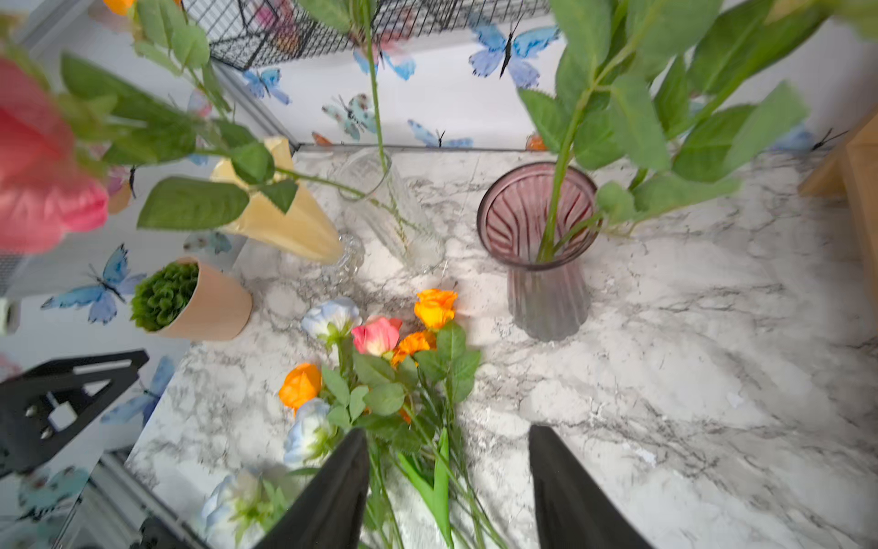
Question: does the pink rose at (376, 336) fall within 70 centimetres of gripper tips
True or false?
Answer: true

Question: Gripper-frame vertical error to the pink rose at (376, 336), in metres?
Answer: In gripper coordinates, the vertical correction needed to align with the pink rose at (376, 336) is 0.163 metres down.

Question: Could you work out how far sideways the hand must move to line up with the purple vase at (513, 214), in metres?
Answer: The side offset from the fingertips to the purple vase at (513, 214) works out to 0.065 metres right.

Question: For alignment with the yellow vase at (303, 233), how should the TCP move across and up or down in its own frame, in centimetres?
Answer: To line the gripper up with the yellow vase at (303, 233) in its own frame, it should move 20.1 centimetres left and 6.1 centimetres down.

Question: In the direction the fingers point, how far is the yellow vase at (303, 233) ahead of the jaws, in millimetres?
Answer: The yellow vase at (303, 233) lies ahead of the gripper tips, along the gripper axis, by 352 millimetres.

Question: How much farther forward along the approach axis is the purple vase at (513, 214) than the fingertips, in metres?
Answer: The purple vase at (513, 214) lies ahead of the gripper tips, along the gripper axis, by 0.214 metres.

